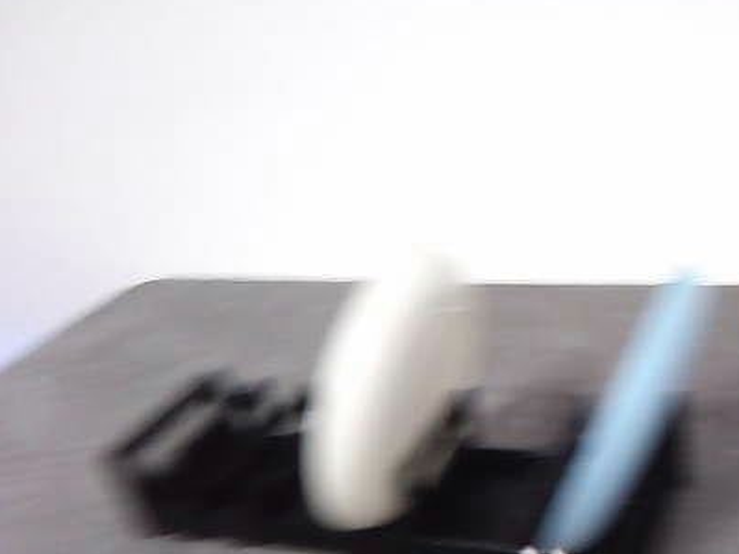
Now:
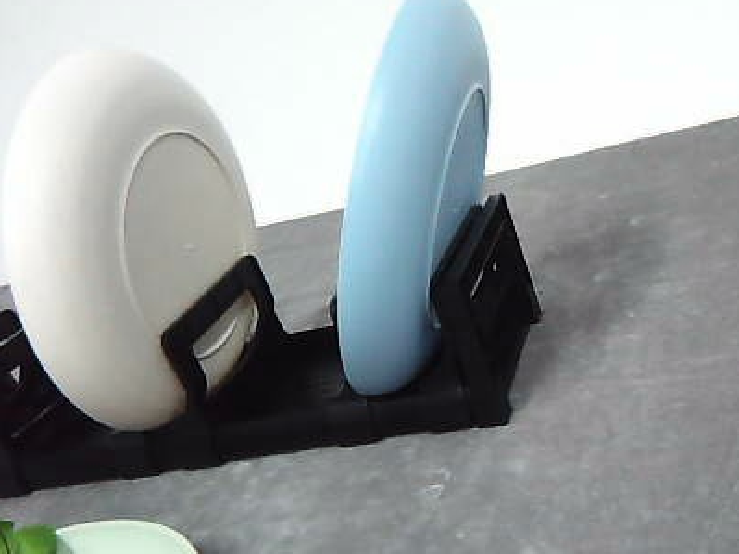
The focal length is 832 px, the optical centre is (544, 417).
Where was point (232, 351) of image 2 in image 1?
[433, 467]
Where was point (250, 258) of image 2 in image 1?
[459, 388]
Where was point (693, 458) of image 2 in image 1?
out of view
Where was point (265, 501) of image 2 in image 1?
out of view
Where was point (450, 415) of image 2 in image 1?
out of view
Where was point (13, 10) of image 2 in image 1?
[264, 65]
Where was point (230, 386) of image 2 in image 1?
[426, 493]
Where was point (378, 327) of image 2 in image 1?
[575, 527]
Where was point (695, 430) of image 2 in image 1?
out of view
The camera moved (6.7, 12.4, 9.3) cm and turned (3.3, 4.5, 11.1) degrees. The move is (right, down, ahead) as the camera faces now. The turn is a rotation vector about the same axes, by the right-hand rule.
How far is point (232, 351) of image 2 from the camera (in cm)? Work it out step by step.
Same point in image 1: (433, 467)
Lens distortion: small
Without the rotation = (433, 467) rotated by (-3.3, -4.5, -11.1) degrees = (382, 543)
Parallax in y = 543 - 351 = 192 px
Pixels from centre = 543 - 417 = 126 px
Depth = (focal length * move down - pixels from centre * move ahead) / parallax = (832 * 12.4 - 126 * 9.3) / 192 = (10316.8 - 1171.8) / 192 = 9145 / 192 = 47.6 cm
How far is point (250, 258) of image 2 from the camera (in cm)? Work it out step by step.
Same point in image 1: (459, 388)
Lens distortion: small
Without the rotation = (459, 388) rotated by (-3.3, -4.5, -11.1) degrees = (393, 459)
Parallax in y = 459 - 258 = 201 px
Pixels from centre = 459 - 417 = 42 px
Depth = (focal length * move down - pixels from centre * move ahead) / parallax = (832 * 12.4 - 42 * 9.3) / 201 = (10316.8 - 390.6) / 201 = 9926.2 / 201 = 49.4 cm
